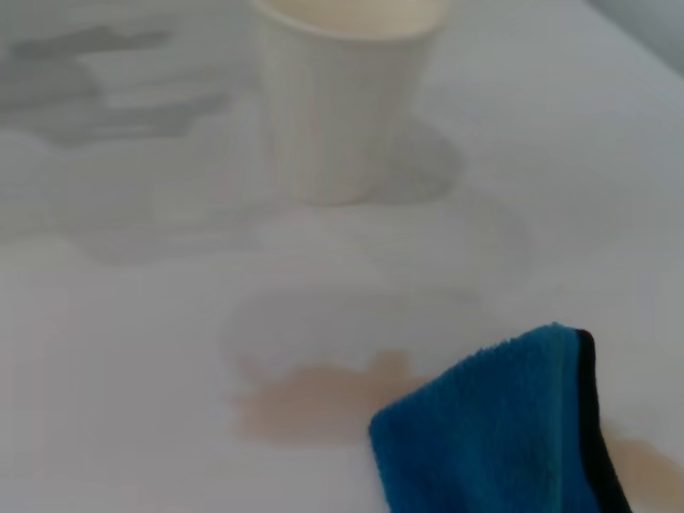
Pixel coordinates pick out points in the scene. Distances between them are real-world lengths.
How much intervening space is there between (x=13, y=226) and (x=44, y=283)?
32 mm

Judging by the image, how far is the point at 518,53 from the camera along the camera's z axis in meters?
0.375

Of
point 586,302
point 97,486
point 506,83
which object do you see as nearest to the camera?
point 97,486

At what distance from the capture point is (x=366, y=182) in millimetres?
278

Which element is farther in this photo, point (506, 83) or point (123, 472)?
point (506, 83)

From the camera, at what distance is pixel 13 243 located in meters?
0.244

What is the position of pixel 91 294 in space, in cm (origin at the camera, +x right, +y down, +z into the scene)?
(-9.3, 1.3, 23.5)

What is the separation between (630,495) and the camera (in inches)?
8.30

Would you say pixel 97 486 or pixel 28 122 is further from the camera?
pixel 28 122

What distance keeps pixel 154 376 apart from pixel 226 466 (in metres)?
0.040

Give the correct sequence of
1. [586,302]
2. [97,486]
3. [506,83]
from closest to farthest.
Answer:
1. [97,486]
2. [586,302]
3. [506,83]

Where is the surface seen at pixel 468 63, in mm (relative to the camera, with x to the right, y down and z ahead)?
(66, -108, 362)

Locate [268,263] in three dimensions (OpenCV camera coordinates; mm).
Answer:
(-32, 2, 254)

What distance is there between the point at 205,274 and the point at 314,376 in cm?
6.0

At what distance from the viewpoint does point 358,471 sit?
8.05 inches

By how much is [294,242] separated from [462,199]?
0.081 m

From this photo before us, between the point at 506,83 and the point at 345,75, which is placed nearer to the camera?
the point at 345,75

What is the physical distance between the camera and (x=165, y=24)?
1.137 ft

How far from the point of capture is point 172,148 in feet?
0.946

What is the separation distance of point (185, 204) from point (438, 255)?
107 mm

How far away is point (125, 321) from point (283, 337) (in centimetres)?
5.6

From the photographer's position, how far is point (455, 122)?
32.7 centimetres

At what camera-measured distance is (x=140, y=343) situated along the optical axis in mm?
224
